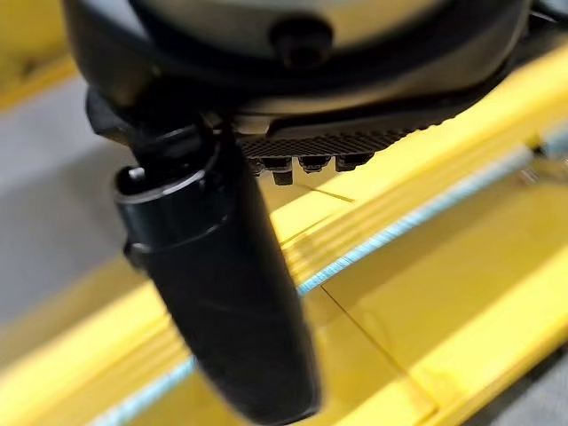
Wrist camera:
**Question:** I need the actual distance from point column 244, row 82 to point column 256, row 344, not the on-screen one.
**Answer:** Looks like 6.2 centimeters.

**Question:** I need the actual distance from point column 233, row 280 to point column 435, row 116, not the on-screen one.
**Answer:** Looks like 5.7 centimeters.

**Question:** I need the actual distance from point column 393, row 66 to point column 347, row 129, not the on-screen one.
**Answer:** Looks like 1.6 centimeters.

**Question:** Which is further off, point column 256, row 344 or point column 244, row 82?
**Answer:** I think point column 256, row 344.

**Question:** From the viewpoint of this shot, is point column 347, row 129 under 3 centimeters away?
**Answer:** No.

